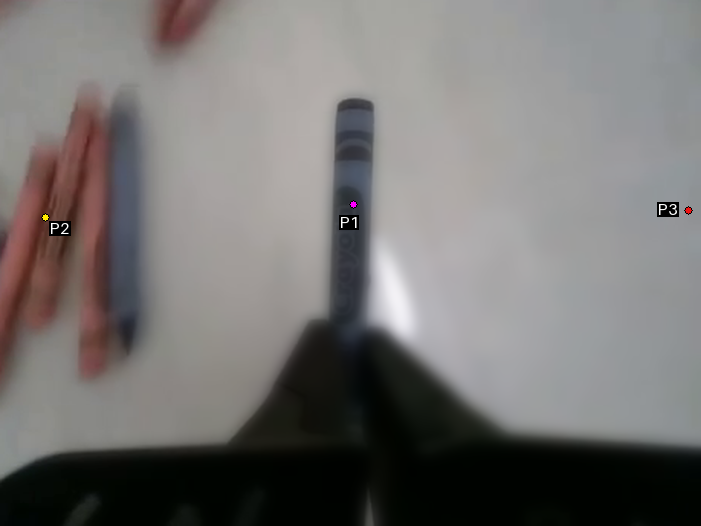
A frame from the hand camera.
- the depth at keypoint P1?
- Around 99 mm.
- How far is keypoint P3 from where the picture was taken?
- Around 222 mm.
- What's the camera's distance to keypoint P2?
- Around 169 mm.
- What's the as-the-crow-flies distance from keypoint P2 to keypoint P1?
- Around 132 mm.
